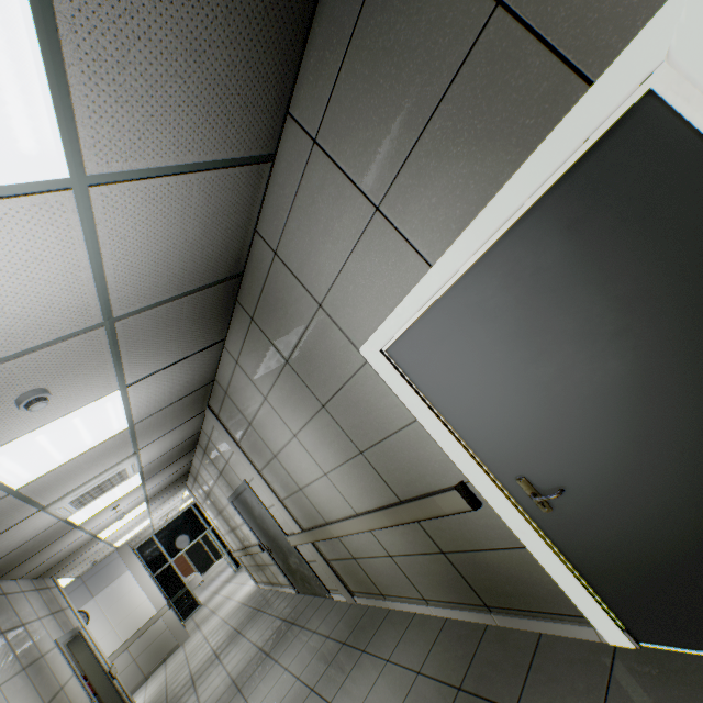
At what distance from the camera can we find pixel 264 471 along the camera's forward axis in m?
4.71

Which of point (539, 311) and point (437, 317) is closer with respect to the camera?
point (539, 311)

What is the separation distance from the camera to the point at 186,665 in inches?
311

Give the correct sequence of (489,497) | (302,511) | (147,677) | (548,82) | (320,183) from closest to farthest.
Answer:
(548,82) < (320,183) < (489,497) < (302,511) < (147,677)

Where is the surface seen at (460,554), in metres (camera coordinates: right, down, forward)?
(0.80, 1.49, 2.58)

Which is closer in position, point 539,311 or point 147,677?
point 539,311

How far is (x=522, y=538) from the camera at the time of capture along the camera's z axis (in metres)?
2.06

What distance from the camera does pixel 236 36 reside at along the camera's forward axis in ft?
4.42

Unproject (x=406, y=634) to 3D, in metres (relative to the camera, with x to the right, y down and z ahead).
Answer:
(0.52, 2.67, 3.31)

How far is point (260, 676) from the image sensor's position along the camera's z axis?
4.77 metres

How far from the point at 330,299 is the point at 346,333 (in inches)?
9.7

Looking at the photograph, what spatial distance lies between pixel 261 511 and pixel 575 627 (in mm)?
4567

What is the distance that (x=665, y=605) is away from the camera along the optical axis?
5.43ft

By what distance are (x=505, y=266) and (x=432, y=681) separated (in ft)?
10.1

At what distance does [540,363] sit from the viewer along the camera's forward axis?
152cm

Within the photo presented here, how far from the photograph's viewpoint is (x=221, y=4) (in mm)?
1229

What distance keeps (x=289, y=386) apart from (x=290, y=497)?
204cm

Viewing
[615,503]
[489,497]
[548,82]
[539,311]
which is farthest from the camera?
[489,497]

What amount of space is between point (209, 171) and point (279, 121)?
45 centimetres

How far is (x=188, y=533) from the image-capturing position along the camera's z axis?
14102 mm

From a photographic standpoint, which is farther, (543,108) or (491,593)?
(491,593)

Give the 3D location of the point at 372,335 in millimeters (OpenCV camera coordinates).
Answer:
(129, -96, 2113)

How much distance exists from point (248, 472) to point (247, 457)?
496 mm
